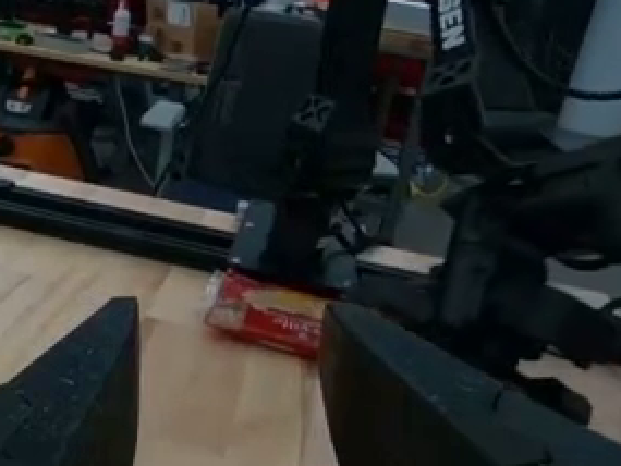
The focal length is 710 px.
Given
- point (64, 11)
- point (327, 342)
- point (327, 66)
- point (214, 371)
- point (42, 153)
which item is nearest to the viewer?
point (327, 342)

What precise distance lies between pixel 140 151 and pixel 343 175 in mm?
2385

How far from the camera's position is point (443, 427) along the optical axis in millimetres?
72

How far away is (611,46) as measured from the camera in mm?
5014

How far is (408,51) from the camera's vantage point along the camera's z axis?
99.07 inches

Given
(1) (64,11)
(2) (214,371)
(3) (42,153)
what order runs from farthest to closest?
1. (1) (64,11)
2. (3) (42,153)
3. (2) (214,371)

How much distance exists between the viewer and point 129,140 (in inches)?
111.00

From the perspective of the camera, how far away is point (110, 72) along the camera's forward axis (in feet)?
8.697

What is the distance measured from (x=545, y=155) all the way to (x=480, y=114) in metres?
0.050

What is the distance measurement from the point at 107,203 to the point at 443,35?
0.430 meters

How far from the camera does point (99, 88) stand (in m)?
2.958

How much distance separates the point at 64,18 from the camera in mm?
3100

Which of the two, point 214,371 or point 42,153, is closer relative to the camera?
point 214,371

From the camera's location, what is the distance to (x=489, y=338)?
0.475m

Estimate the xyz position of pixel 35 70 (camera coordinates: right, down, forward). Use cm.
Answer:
(-114.8, -68.3, 279.2)

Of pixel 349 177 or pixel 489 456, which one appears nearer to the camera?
pixel 489 456

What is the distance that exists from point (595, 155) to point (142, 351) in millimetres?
342

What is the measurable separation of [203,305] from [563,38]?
4.953m

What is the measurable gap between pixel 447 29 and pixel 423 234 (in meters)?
2.864

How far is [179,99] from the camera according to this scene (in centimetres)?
278.4

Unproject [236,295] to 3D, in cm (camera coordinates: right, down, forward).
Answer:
(-6.9, 5.6, 64.4)

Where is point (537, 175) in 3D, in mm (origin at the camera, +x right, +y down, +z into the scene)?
(137, -37, 472)

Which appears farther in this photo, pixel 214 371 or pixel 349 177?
pixel 349 177
